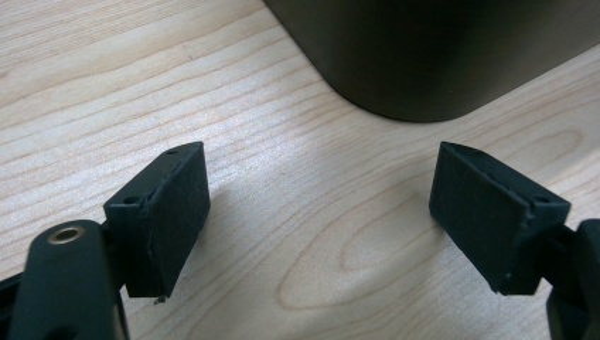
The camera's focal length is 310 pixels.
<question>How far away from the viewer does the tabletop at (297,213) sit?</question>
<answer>The camera is 0.101 metres from the tabletop at (297,213).</answer>
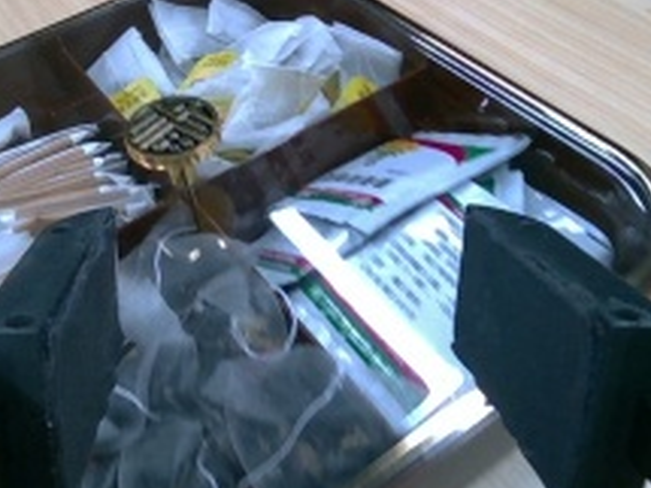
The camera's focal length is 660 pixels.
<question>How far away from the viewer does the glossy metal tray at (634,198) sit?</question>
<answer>The camera is 0.231 metres from the glossy metal tray at (634,198).</answer>
